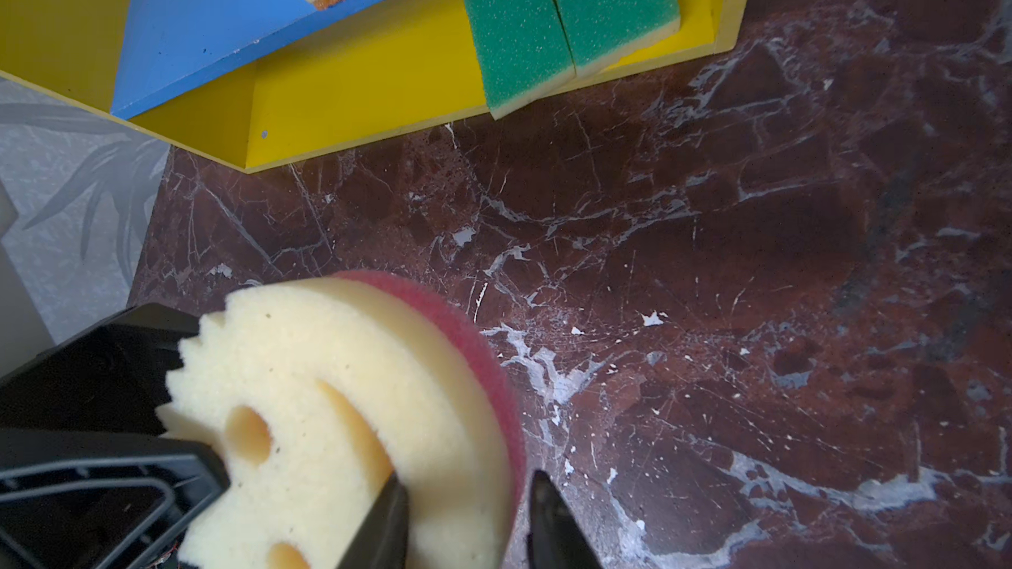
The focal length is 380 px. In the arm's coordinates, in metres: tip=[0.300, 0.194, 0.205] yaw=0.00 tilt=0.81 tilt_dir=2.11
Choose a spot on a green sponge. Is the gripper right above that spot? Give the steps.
Green sponge: at (524, 56)
Spot straight below the gripper: (458, 487)
Offset right in the image ≈ -0.028 m (measured in the arm's xy plane; from this camera angle, the point appears right of the landing spot)
Offset up in the image ≈ 0.236 m
Image right, in the arm's axes = (cos(yaw), sin(yaw)) = (cos(0.00), sin(0.00)) = (1.000, 0.000)
Image up, in the arm's axes = (-sin(yaw), cos(yaw)) = (0.000, 1.000)
Move = offset right · image right + offset up · image up = -0.028 · (1.000, 0.000) + 0.236 · (0.000, 1.000) = (-0.028, 0.236) m
Target = tip + move = (0.300, 0.194) + (-0.028, 0.236) = (0.272, 0.430) m
Distance to move = √((-0.028)² + 0.236²) = 0.238 m
Lined up (within 0.02 m)? 0.238 ≥ 0.02, so no
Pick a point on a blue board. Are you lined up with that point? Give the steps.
Blue board: at (214, 4)
Spot straight below the gripper: (458, 487)
Offset right in the image ≈ -0.235 m
Offset up in the image ≈ 0.278 m
Image right, in the arm's axes = (cos(yaw), sin(yaw)) = (cos(0.00), sin(0.00)) = (1.000, 0.000)
Image up, in the arm's axes = (-sin(yaw), cos(yaw)) = (0.000, 1.000)
Move = offset right · image right + offset up · image up = -0.235 · (1.000, 0.000) + 0.278 · (0.000, 1.000) = (-0.235, 0.278) m
Target = tip + move = (0.300, 0.194) + (-0.235, 0.278) = (0.065, 0.472) m
Distance to move = √((-0.235)² + 0.278²) = 0.364 m
Lined up (within 0.02 m)? 0.364 ≥ 0.02, so no
